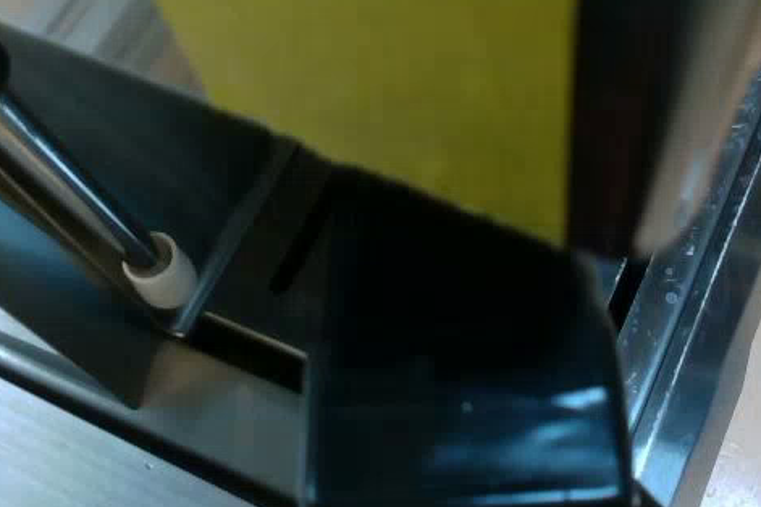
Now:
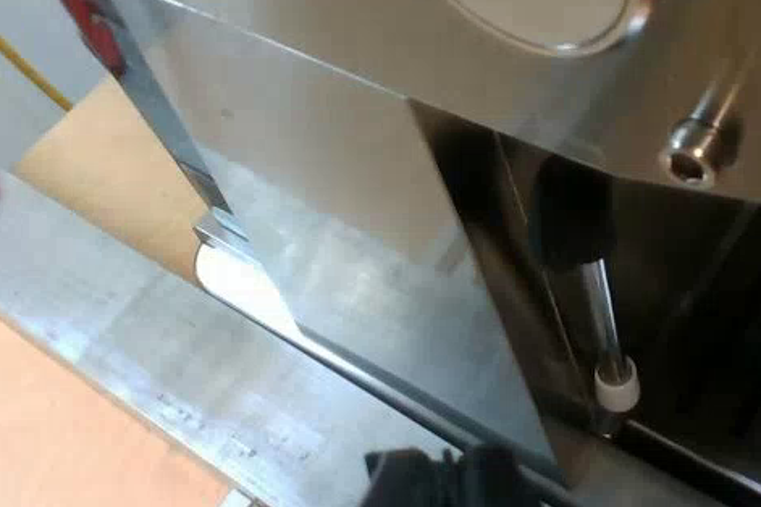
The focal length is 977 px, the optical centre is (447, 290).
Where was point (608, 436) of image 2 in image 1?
[182, 336]
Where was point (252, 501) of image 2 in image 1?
out of view
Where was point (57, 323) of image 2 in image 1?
out of view
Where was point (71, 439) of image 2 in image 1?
out of view
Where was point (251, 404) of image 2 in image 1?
out of view
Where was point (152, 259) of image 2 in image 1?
out of view
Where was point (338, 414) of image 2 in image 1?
out of view
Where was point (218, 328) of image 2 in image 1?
out of view
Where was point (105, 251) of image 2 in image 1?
out of view
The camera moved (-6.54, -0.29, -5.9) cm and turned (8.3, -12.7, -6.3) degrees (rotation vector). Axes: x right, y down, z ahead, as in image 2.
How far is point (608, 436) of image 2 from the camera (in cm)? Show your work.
Match in image 1: (182, 336)
Lens distortion: small
Corrected for the turn = (182, 336) rotated by (-8.3, 12.7, 6.3) degrees = (391, 459)
Shift in x = 391 - 608 = -217 px
Pixels from centre = 391 - 447 = -56 px
Depth = (focal length * move right - pixels from centre * move ahead) / shift = (977 * (-6.54) - (-56) * (-5.9)) / (-217) = (-6389.58 - 330.4) / (-217) = -6719.98 / (-217) = 31.0 cm
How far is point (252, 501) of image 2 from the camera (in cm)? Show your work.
Match in image 1: out of view, so can't triangulate
Depth by eye ≈ 35.5 cm
